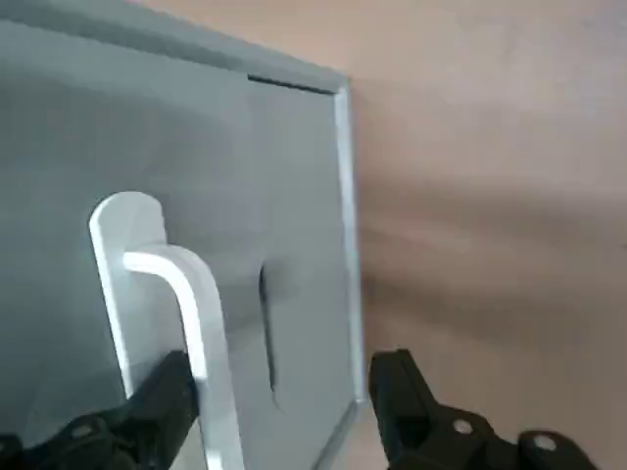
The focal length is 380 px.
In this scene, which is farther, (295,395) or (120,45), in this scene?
(295,395)

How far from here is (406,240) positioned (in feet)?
1.167

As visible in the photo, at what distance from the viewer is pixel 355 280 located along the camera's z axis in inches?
14.88

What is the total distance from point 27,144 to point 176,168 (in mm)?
61

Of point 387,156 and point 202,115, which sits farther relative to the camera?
point 387,156

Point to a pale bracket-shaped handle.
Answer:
[180,323]

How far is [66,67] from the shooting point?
127 mm

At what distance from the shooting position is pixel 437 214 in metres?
0.337

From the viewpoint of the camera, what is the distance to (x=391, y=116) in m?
0.334

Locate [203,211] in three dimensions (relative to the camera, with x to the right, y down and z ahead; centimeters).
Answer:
(-5.7, -1.4, 19.0)

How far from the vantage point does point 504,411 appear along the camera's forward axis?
35.6 centimetres

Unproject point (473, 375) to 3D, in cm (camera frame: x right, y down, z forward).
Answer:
(15.0, 13.1, 36.0)

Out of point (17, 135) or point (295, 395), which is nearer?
point (17, 135)

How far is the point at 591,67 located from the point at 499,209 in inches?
4.57

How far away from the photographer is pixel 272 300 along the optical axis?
25.4cm

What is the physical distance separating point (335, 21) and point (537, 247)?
0.854 ft

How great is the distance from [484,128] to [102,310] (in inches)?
11.59

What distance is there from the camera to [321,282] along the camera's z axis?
323 millimetres
